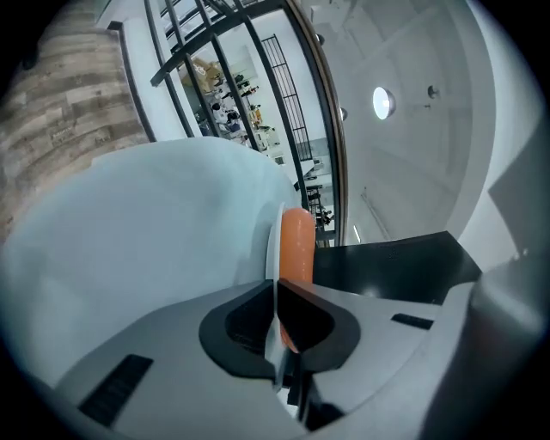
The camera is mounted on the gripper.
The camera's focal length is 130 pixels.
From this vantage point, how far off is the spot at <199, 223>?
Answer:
Approx. 3.3 inches
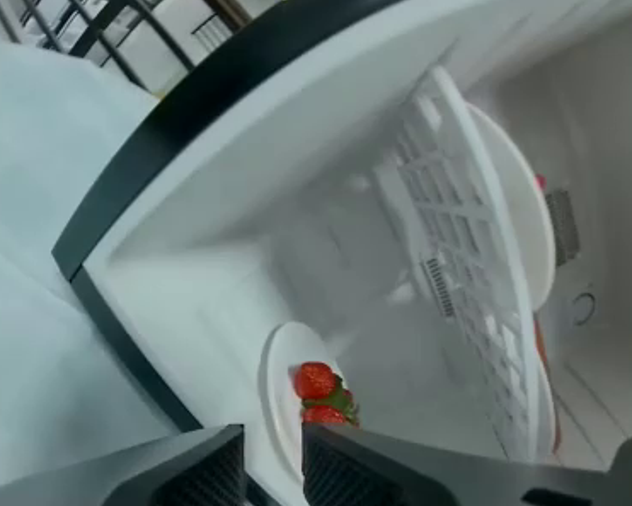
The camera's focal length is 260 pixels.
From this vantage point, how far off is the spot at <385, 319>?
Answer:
Approx. 12.0 inches
